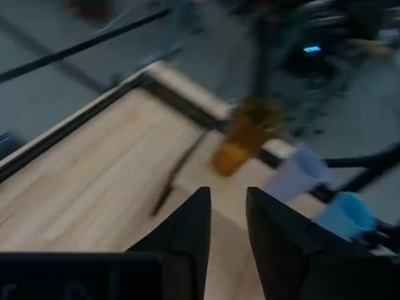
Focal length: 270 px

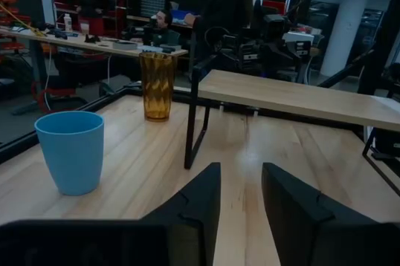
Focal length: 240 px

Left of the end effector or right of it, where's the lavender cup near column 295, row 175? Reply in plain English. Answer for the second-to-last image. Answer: From what I can see, right.
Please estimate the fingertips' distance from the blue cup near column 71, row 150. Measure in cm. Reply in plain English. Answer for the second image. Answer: 27.4 cm in a straight line.
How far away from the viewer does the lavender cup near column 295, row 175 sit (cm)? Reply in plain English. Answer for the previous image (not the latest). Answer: Roughly 52.0 cm.
